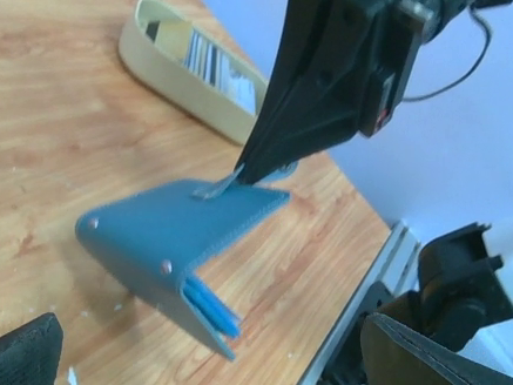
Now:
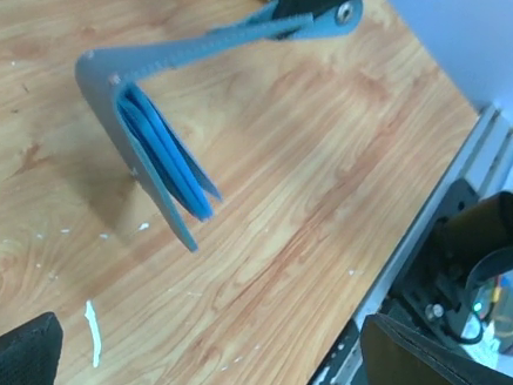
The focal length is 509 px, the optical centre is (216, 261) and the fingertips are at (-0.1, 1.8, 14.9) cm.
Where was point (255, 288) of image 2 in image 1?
[209, 365]
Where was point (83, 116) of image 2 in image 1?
[69, 214]
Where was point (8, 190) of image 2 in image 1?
[7, 271]
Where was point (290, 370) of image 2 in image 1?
out of view
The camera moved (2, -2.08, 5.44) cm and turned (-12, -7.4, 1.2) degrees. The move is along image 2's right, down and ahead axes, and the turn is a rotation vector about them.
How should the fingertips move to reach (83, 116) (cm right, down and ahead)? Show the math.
In image 1: (69, 214)
Lens distortion: small
With the camera's turn undone = (69, 214) rotated by (12, 7.4, -1.2) degrees = (132, 108)
Parallax in x = 132 - 83 = 49 px
Pixels from centre = 132 - 216 = -84 px
Depth = (focal length × move right - pixels from centre × move ahead) / parallax = (509 × 2 - (-84) × 5.44) / 49 = (1018 - (-456.96)) / 49 = 1474.96 / 49 = 30.1 cm
Right of the camera = (x - centre x) × depth / focal length = (83 - 216) × 30.1 / 509 = -7.9 cm
Down from the camera = (y - centre y) × depth / focal length = (116 - 261) × 30.1 / 509 = -8.6 cm
Offset = (right, down, depth) - fingertips = (-7.9, -8.6, 30.1) - (-0.1, 1.8, 14.9) = (-7.8, -10.4, 15.2) cm
Between the fingers? no
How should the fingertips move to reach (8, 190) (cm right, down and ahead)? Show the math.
In image 1: (7, 271)
Lens distortion: small
With the camera's turn undone = (7, 271) rotated by (12, 7.4, -1.2) degrees = (77, 169)
Parallax in x = 77 - 8 = 69 px
Pixels from centre = 77 - 216 = -139 px
Depth = (focal length × move right - pixels from centre × move ahead) / parallax = (509 × 2 - (-139) × 5.44) / 69 = (1018 - (-756.16)) / 69 = 1774.16 / 69 = 25.7 cm
Right of the camera = (x - centre x) × depth / focal length = (8 - 216) × 25.7 / 509 = -10.5 cm
Down from the camera = (y - centre y) × depth / focal length = (190 - 261) × 25.7 / 509 = -3.6 cm
Offset = (right, down, depth) - fingertips = (-10.5, -3.6, 25.7) - (-0.1, 1.8, 14.9) = (-10.4, -5.4, 10.8) cm
Between the fingers? no
